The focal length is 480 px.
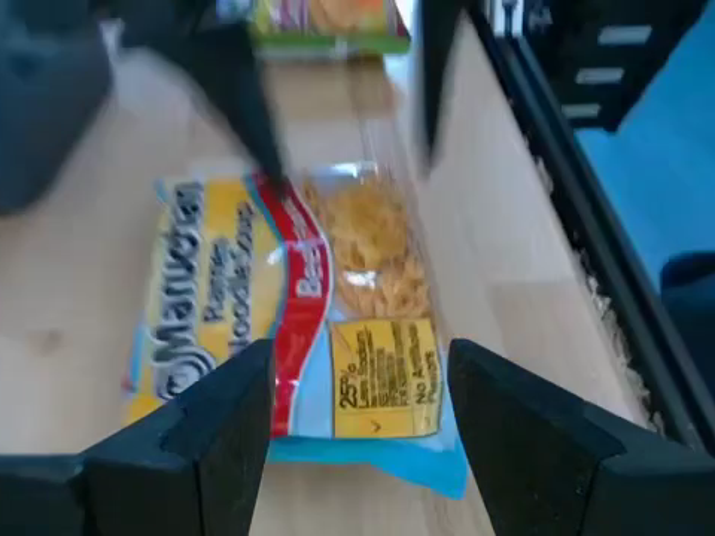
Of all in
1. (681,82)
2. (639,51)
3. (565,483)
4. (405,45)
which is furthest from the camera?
(681,82)

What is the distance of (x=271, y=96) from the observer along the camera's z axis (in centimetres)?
28.9

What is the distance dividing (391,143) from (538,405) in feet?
0.716

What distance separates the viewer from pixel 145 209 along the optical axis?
0.768 ft

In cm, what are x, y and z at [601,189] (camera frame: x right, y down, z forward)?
(12.5, -4.0, 26.1)

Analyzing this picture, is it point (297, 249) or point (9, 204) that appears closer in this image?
point (297, 249)

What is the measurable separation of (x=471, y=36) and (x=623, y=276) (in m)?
0.197

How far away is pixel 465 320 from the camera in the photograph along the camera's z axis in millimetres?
216

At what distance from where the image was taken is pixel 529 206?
0.840ft

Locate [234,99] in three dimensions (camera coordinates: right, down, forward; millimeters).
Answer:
(-44, -60, 169)

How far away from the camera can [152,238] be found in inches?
8.86

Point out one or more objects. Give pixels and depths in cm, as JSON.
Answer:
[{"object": "light blue Maruchan packet", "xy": [298, 304], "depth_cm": 17.5}]

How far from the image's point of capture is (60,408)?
0.179 m

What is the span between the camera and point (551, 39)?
1.496ft

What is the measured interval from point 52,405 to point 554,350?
0.208 m

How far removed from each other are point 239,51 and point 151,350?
0.363 ft

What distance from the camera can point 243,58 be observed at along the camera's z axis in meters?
0.166

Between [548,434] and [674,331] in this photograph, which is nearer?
[548,434]
